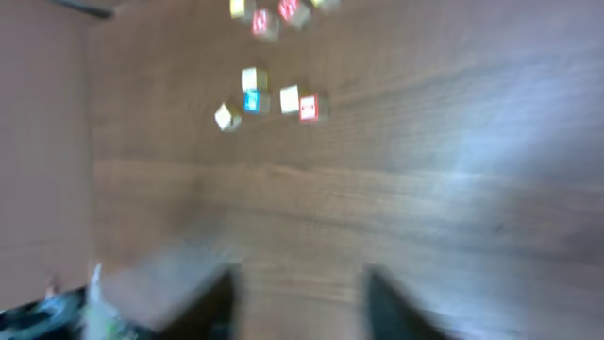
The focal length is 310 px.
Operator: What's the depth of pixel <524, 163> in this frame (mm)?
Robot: Around 305 mm.
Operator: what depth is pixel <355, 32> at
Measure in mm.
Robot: 404 mm from the camera.
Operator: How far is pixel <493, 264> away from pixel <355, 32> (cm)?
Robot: Approximately 32.3 cm.
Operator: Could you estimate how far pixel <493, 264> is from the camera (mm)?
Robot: 325 mm or so.
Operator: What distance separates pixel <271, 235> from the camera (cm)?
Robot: Pixel <271, 235> sits about 50.5 cm away.
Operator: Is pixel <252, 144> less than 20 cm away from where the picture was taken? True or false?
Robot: false
